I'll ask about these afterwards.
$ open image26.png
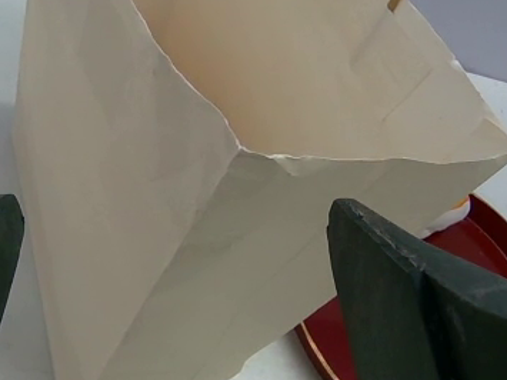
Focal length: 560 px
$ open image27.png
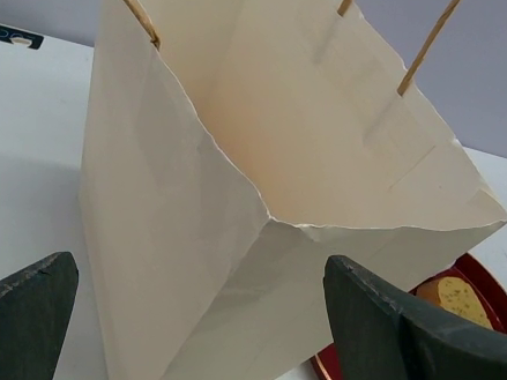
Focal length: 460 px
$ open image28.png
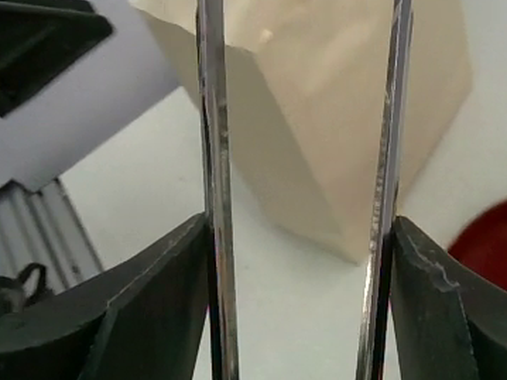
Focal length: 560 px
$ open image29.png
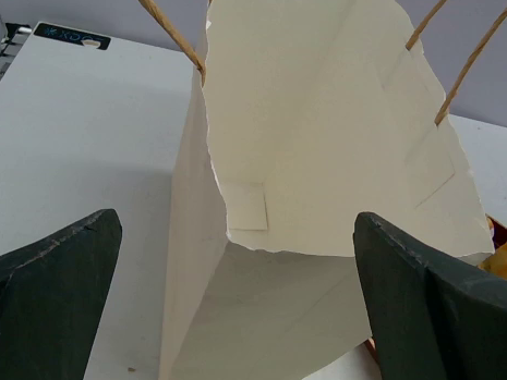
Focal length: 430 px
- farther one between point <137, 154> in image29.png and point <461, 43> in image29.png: point <461, 43> in image29.png
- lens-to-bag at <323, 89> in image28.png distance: 14.6 inches
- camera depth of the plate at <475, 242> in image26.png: 25.0 inches
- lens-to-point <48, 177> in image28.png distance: 33.7 inches
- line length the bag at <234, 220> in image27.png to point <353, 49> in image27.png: 7.0 inches
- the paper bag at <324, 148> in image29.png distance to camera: 15.9 inches
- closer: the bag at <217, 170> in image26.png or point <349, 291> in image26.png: point <349, 291> in image26.png
